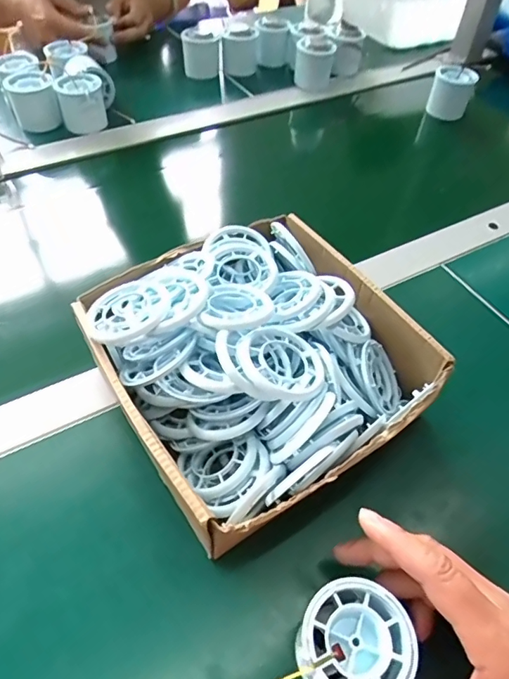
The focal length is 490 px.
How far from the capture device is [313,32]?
0.725 m

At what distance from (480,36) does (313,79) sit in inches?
11.93

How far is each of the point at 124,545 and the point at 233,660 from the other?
94mm

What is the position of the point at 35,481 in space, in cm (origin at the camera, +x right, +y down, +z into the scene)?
(-15.0, 9.8, 33.6)

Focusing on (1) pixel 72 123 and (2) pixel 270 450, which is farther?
(1) pixel 72 123

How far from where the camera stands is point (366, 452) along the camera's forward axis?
0.284 metres

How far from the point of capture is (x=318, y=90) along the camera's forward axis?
0.719m

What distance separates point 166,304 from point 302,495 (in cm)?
14.6

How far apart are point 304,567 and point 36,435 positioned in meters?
0.207

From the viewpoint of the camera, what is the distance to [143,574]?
0.301 meters

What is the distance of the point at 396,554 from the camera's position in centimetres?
25.2

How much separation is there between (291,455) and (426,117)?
61.3 cm

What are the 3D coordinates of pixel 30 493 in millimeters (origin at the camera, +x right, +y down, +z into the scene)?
(-152, 104, 331)

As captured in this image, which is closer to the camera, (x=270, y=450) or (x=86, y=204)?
(x=270, y=450)

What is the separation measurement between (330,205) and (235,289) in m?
0.880

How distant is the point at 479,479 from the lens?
1.576ft

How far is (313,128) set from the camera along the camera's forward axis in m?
1.020

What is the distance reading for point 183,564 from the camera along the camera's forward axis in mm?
304

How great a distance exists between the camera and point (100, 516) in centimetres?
32.1

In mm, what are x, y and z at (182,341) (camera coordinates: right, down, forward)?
(-47, 2, 318)

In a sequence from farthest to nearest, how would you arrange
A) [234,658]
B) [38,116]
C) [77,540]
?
[38,116] → [77,540] → [234,658]

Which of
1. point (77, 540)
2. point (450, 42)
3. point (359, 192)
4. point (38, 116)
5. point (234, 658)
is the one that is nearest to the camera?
point (234, 658)
